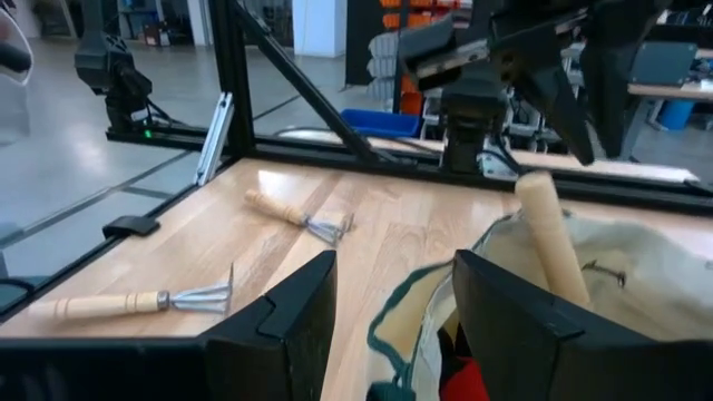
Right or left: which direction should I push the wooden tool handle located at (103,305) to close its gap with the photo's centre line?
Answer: Right.
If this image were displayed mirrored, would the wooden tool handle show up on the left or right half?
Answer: Right.
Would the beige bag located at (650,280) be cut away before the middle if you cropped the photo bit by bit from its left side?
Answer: No.
